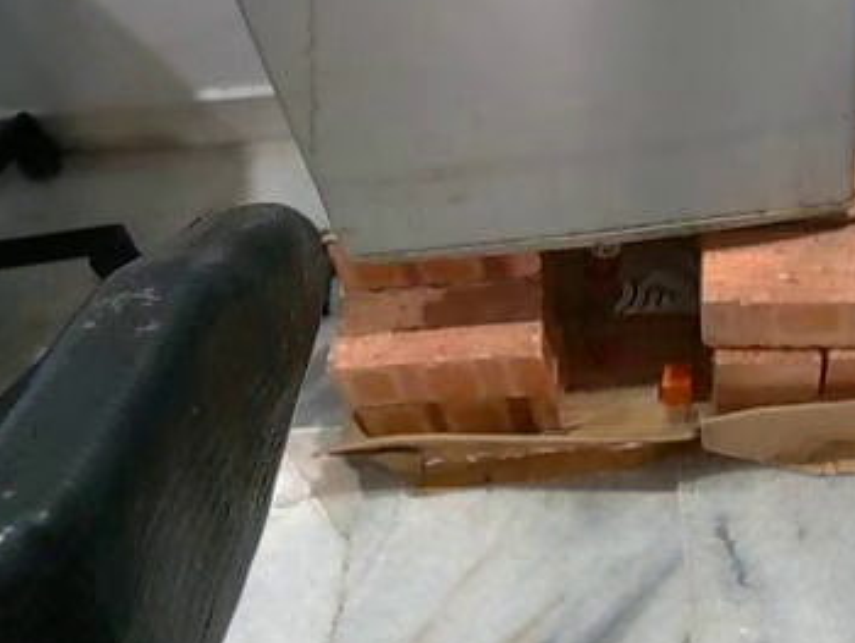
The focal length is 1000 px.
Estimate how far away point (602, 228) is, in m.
0.836
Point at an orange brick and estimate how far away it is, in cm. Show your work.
Pixel: (746, 377)
Edges: (714, 381), (819, 381)
Size in pixels = 819 − 714 = 105 px
Physical size ≈ 9.0 cm
Depth = focal length × physical size / size in pixels = 1000 × 9.0 / 105 = 85.7 cm
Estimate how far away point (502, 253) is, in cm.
85.2
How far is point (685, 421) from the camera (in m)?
0.936
